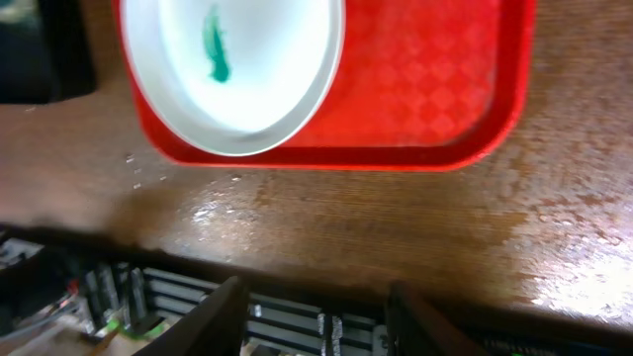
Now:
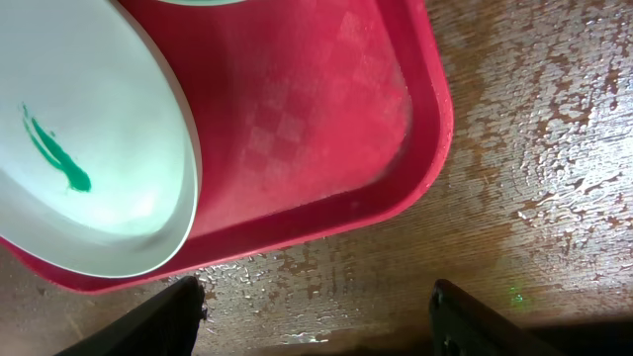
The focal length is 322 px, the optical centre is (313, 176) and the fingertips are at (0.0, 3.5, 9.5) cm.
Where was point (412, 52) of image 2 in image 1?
[510, 60]
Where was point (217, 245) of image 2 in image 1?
[295, 156]
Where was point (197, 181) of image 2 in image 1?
[318, 103]
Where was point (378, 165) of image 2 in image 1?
[450, 134]
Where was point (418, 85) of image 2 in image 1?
[504, 87]
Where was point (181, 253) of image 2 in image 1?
[269, 153]
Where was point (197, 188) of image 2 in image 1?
[315, 108]
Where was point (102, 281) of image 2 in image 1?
[198, 153]
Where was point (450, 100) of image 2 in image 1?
[521, 105]
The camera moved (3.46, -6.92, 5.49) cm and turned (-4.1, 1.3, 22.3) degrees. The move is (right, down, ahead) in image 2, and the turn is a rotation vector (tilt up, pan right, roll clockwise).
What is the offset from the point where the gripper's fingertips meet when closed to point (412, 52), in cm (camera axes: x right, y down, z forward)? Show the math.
Match in image 1: (510, 60)
Lens distortion: small
With the camera's turn undone = (510, 60) rotated by (4.1, -1.3, -22.3) degrees = (443, -32)
Parallax in y = -32 - 52 = -84 px
Pixels from centre = -32 - 176 = -208 px
Depth = (focal length · move down - pixels from centre · move ahead) / parallax = (322 · (-6.92) - (-208) · 5.49) / (-84) = (-2228.24 - (-1141.92)) / (-84) = -1086.32 / (-84) = 12.9 cm
Right of the camera = (x - centre x) · depth / focal length = (412 - 313) · 12.9 / 322 = 4.0 cm
Down from the camera = (y - centre y) · depth / focal length = (52 - 176) · 12.9 / 322 = -5.0 cm
From the fingertips = (right, down, depth) - fingertips = (4.0, -5.0, 12.9) - (0.0, 3.5, 9.5) = (4.0, -8.5, 3.4) cm
Between the fingers? no
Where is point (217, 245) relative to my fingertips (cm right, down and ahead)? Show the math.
Match in image 1: (295, 156)
Lens distortion: small
With the camera's turn undone = (295, 156) rotated by (4.1, -1.3, -22.3) degrees = (277, 143)
Parallax in y = 143 - 245 = -102 px
Pixels from centre = 143 - 176 = -33 px
Depth = (focal length · move down - pixels from centre · move ahead) / parallax = (322 · (-6.92) - (-33) · 5.49) / (-102) = (-2228.24 - (-181.17)) / (-102) = -2047.07 / (-102) = 20.1 cm
Right of the camera = (x - centre x) · depth / focal length = (217 - 313) · 20.1 / 322 = -6.0 cm
Down from the camera = (y - centre y) · depth / focal length = (245 - 176) · 20.1 / 322 = 4.3 cm
From the fingertips = (right, down, depth) - fingertips = (-6.0, 4.3, 20.1) - (0.0, 3.5, 9.5) = (-6.0, 0.8, 10.6) cm
Between the fingers? no
